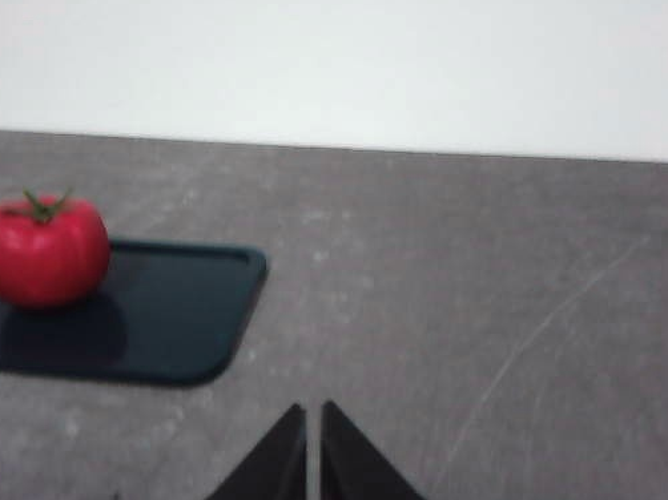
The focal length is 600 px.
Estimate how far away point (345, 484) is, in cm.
8.9
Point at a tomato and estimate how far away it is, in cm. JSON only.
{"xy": [41, 249], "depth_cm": 36.6}
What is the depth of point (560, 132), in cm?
68.6
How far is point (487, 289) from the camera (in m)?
0.442
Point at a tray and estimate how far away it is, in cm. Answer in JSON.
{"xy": [181, 309], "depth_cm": 40.5}
